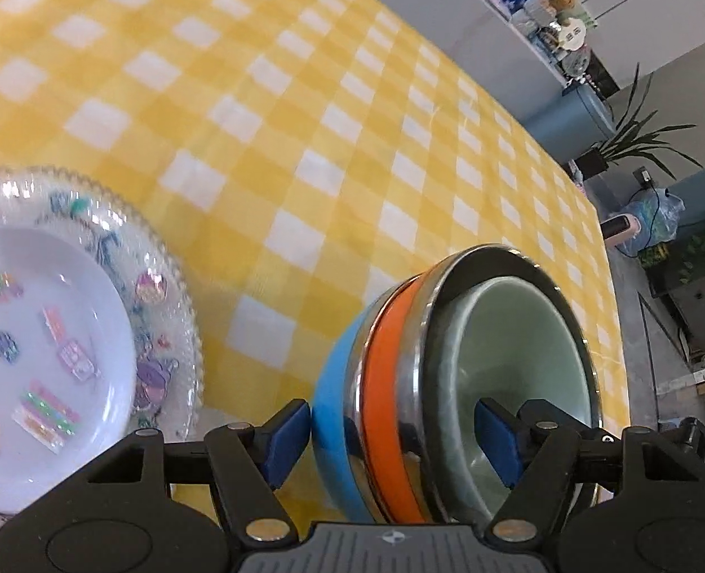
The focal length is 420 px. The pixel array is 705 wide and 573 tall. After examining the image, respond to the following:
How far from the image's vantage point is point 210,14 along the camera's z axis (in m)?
0.246

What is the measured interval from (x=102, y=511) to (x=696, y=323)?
336.3 cm

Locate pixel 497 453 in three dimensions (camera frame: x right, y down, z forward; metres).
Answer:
(0.042, 0.049, 0.111)

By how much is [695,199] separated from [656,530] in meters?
2.727

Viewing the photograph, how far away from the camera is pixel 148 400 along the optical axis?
135mm

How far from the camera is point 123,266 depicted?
0.484 ft

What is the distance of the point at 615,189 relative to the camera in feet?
6.584

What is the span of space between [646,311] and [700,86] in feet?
4.301

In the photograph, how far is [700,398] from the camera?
2.538m

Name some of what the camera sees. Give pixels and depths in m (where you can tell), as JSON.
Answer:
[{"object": "yellow-and-white checked worktop", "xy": [278, 118], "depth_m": 0.247}, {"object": "pale green bowl", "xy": [521, 349], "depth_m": 0.160}, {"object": "blue bowl", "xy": [335, 411], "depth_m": 0.125}, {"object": "clear beaded-rim plate", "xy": [165, 281]}, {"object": "white plate", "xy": [36, 349], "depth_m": 0.116}, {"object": "orange band", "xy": [391, 382]}]

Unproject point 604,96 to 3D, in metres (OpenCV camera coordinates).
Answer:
(1.167, -0.928, 1.593)

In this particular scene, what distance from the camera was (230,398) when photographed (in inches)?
6.67

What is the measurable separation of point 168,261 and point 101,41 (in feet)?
0.519

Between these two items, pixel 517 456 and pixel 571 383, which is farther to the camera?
pixel 571 383

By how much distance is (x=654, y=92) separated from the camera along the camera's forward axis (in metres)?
1.460

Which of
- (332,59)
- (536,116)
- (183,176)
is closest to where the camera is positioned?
(183,176)

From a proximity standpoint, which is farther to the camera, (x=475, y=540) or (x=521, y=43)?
(x=521, y=43)

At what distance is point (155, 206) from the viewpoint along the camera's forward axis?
0.179 metres
